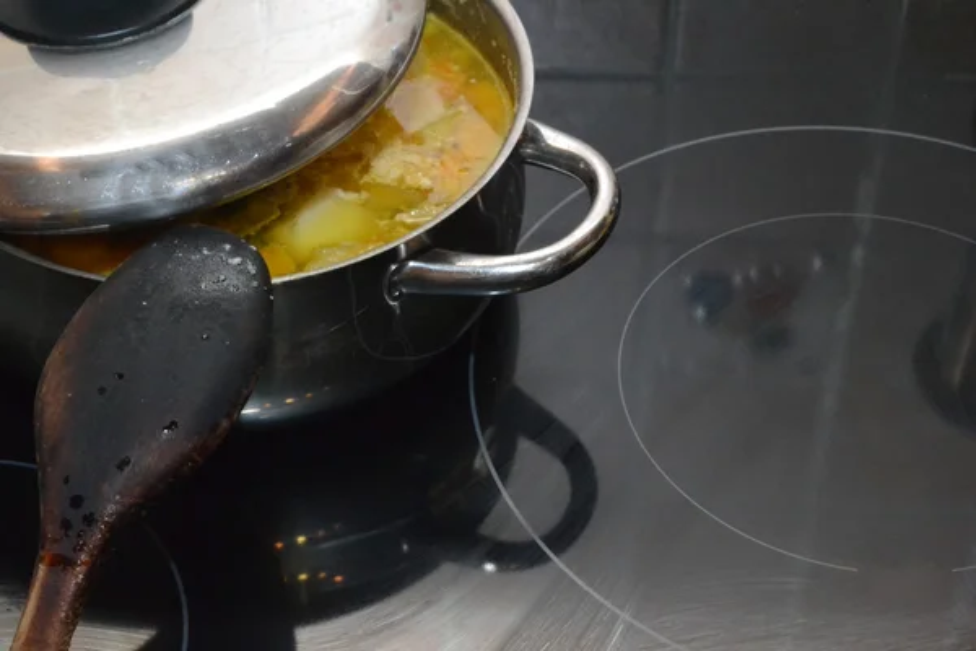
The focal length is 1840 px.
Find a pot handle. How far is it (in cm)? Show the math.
Location: (531, 261)
Edges: (392, 300), (612, 168)
Size in pixels = √((612 − 392)² + (300 − 168)²) = 257 px
Actual size ≈ 8.8 cm
Distance from the camera = focal length × actual size / size in pixels = 1840 × 8.8 / 257 = 63.0 cm
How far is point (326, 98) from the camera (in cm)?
64.6
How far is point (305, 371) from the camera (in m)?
0.642
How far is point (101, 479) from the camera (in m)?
0.574
